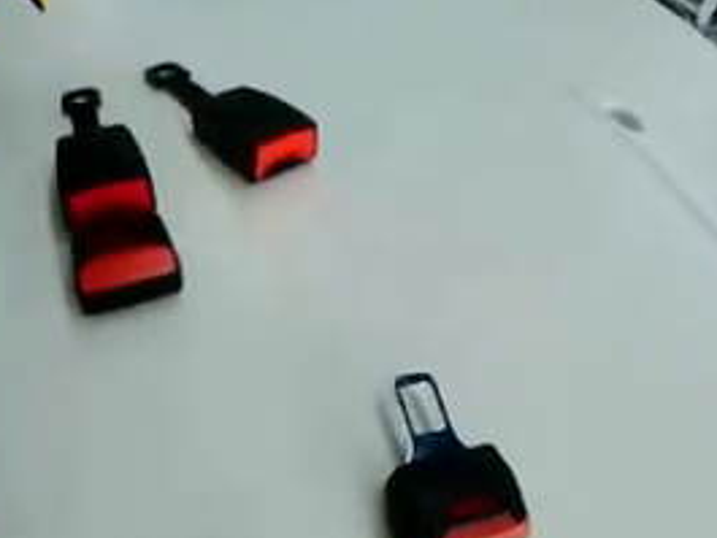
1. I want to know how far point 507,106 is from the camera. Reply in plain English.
Somewhere near 0.443 m.
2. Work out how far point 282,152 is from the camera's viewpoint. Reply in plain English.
That's 0.322 m.
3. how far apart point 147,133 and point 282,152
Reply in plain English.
I'd say 0.093 m.
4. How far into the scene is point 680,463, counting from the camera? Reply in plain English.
About 0.255 m.
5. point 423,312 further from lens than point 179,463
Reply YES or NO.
YES
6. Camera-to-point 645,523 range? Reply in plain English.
It's about 0.229 m away.
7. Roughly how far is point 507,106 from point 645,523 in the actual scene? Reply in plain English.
Estimated: 0.325 m.
